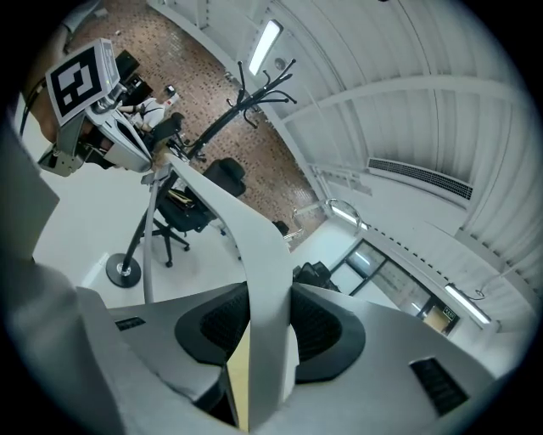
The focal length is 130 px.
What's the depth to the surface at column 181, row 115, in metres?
2.121 m
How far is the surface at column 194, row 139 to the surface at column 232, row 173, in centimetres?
253.0 cm
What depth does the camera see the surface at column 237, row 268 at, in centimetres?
285.0 cm
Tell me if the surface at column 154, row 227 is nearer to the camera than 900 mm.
No
